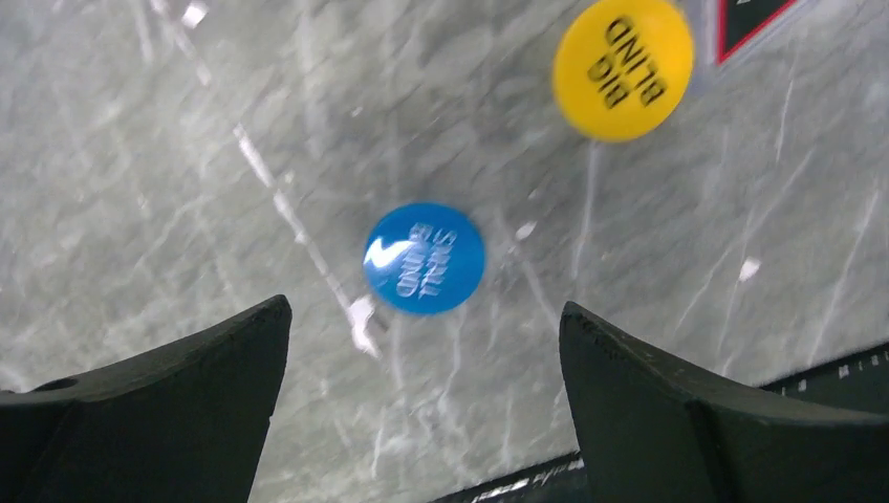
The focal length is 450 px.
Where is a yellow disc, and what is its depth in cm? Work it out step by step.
Pixel: (625, 57)
Edge pixels: (554, 70), (691, 70)
Size in pixels = 691 - 554 = 137 px
Actual size ≈ 5.0 cm
Depth = focal length × actual size / size in pixels = 450 × 5.0 / 137 = 16.4 cm
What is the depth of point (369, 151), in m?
0.17
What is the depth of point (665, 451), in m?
0.08
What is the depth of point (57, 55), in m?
0.15
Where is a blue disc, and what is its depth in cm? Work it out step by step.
Pixel: (424, 254)
Edge pixels: (364, 258), (484, 258)
Size in pixels = 484 - 364 = 120 px
Actual size ≈ 4.9 cm
Depth = focal length × actual size / size in pixels = 450 × 4.9 / 120 = 18.4 cm
